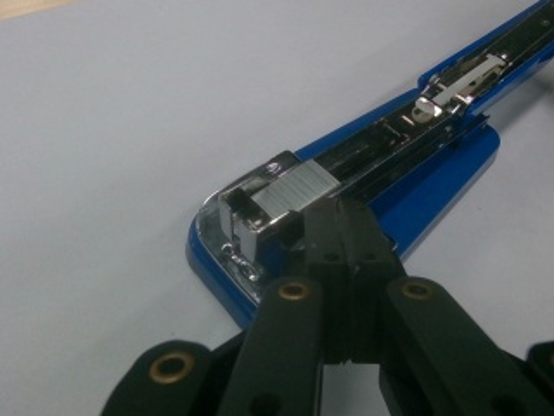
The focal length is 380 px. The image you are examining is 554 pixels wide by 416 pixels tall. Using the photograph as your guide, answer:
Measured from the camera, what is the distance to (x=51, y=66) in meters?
0.18

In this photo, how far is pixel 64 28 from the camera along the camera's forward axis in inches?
8.03

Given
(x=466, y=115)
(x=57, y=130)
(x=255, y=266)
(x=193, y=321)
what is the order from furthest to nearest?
(x=57, y=130) → (x=466, y=115) → (x=193, y=321) → (x=255, y=266)

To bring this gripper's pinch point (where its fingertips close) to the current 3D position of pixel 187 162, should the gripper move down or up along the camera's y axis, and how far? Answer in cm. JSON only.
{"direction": "up", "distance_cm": 2.6}

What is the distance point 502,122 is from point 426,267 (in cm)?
9.8

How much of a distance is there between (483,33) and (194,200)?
0.21 meters

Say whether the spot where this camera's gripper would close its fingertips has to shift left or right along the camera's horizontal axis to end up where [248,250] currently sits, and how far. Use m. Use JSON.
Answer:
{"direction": "left", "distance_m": 0.023}

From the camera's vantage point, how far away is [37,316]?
11.5cm

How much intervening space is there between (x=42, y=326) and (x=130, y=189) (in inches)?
2.10

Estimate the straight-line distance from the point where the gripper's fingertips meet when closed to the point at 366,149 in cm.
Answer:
2.9

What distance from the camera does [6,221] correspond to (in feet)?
0.44

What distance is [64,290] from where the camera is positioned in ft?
0.39

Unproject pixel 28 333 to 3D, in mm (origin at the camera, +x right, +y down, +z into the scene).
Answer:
(-71, 36, 112)

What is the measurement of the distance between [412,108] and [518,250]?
0.216 feet

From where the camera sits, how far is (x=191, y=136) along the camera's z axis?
0.529 ft

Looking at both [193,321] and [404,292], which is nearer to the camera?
[404,292]

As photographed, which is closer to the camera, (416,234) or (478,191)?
(416,234)

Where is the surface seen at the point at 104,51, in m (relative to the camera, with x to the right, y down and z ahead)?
(-0.087, -0.079, 0.194)

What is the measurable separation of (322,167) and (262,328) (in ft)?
0.20

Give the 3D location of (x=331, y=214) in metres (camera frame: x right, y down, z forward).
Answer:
(0.013, 0.001, 0.088)

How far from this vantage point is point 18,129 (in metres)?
0.16

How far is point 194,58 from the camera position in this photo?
0.19 m

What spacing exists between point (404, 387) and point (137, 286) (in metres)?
0.09

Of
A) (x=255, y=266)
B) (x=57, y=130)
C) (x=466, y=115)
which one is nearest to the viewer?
(x=255, y=266)

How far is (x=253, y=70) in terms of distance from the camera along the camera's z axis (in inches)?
7.50

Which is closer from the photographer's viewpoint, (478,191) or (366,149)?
(366,149)

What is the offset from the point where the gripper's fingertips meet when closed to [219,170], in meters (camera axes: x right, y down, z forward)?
(-0.039, -0.022, 0.038)
